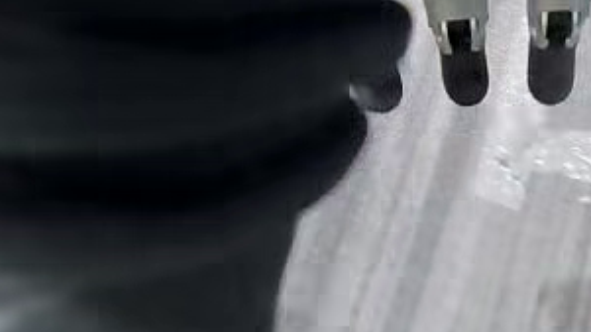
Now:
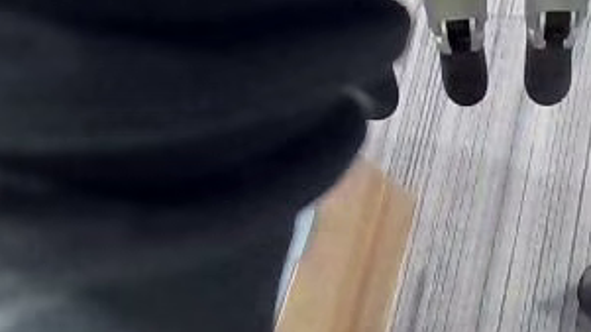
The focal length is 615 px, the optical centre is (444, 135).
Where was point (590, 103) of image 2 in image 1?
hidden
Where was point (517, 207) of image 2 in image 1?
hidden
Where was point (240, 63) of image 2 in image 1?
on the gripper
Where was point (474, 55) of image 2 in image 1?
on the gripper
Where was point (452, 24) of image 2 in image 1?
on the gripper
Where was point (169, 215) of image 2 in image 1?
on the gripper
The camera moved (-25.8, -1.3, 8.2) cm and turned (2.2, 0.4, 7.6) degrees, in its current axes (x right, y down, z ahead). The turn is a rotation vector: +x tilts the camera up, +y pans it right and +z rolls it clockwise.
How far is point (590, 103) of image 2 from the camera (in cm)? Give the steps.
In image 1: hidden, so can't triangulate
Estimated depth ≈ 61.7 cm
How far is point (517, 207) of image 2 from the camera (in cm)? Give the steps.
In image 1: hidden, so can't triangulate
Estimated depth ≈ 61.2 cm
